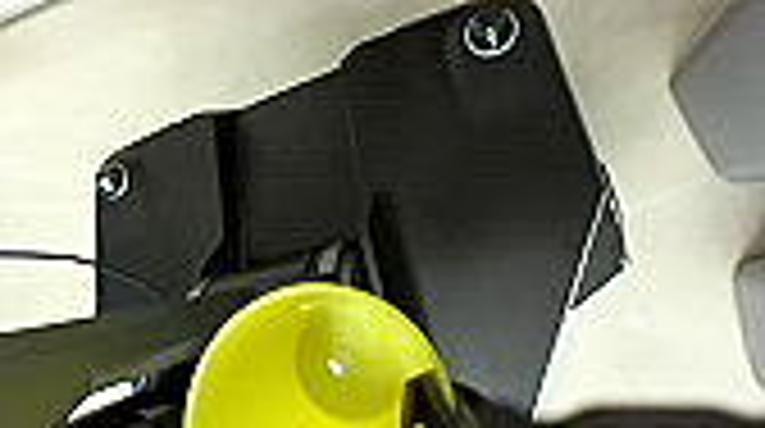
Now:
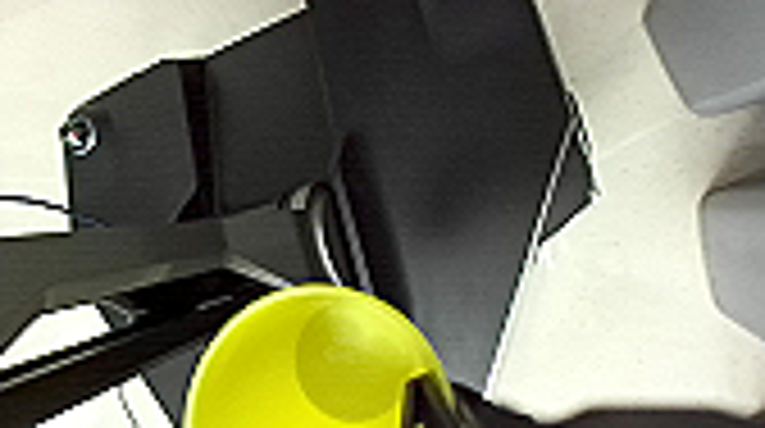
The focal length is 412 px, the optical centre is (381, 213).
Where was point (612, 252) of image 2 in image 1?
[642, 317]
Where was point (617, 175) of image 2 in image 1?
[645, 238]
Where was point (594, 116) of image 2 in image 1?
[621, 177]
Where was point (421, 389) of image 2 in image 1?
on the gripper
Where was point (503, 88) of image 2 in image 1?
[534, 155]
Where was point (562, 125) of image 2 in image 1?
[595, 194]
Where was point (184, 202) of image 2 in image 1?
[211, 251]
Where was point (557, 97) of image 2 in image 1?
[589, 168]
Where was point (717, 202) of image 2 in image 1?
[753, 271]
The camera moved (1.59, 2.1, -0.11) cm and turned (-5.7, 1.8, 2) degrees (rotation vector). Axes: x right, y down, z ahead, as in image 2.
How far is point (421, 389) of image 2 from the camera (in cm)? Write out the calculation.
Same point in image 1: it moves with the camera, so can't triangulate
Estimated depth ≈ 13.7 cm
